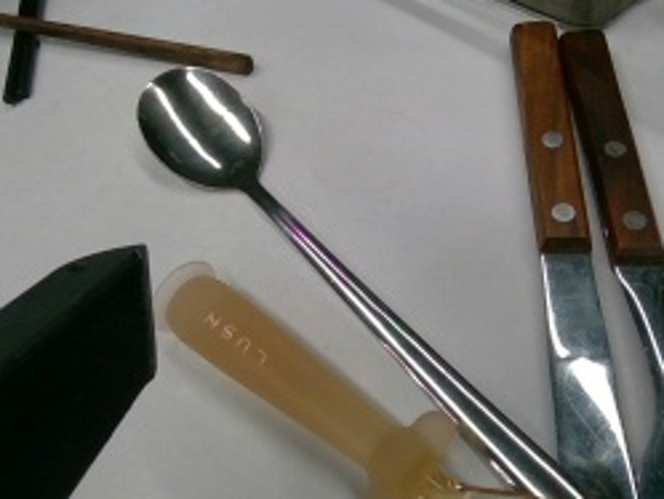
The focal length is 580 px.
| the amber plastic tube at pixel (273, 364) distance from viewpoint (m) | 0.133 |
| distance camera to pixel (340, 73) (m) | 0.216 |
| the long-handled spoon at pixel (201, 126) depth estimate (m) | 0.190 |
